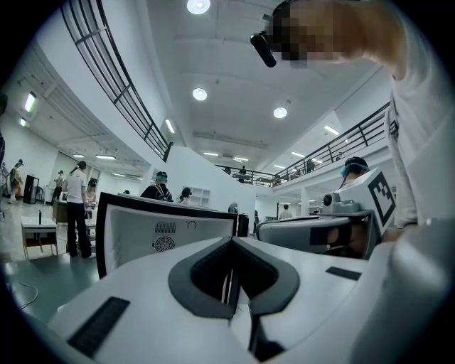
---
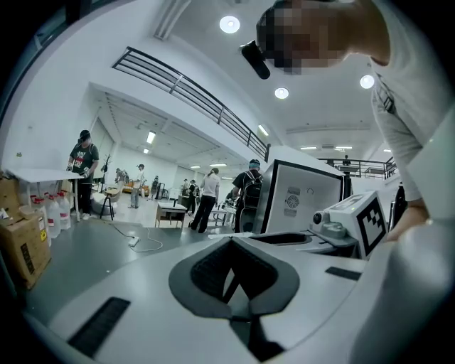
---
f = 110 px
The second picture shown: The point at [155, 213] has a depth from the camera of 3.2 m.
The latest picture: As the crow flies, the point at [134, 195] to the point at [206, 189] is 3.1 m.
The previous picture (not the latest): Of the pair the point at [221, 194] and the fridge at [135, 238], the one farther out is the point at [221, 194].
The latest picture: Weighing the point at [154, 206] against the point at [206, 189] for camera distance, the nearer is the point at [206, 189].
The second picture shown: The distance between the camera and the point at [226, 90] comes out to 3.0 m.
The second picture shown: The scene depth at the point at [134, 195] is 3.2 m.
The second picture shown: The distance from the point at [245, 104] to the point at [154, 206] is 5.6 m.
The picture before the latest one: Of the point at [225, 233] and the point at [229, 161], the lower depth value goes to the point at [225, 233].
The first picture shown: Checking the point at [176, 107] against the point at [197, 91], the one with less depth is the point at [197, 91].
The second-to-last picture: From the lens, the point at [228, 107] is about 4.2 m away.
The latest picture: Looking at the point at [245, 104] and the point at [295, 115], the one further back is the point at [295, 115].
